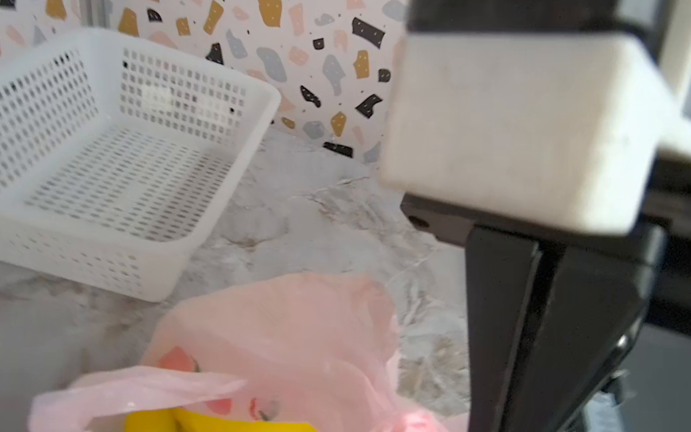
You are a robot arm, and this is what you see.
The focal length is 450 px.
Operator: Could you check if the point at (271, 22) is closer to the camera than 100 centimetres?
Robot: Yes
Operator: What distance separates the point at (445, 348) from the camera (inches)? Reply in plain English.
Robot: The camera is separated from the point at (445, 348) by 19.3 inches.
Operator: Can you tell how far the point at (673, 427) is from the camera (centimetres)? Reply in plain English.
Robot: From where the picture was taken, the point at (673, 427) is about 49.7 centimetres away.
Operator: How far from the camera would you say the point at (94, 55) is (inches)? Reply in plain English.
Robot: The point at (94, 55) is at a depth of 23.5 inches.
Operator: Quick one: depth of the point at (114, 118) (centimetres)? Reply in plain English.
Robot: From the viewpoint of this photo, the point at (114, 118) is 62.7 centimetres away.
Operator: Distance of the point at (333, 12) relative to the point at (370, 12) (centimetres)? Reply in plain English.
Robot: Between the point at (370, 12) and the point at (333, 12), the distance is 5.7 centimetres.
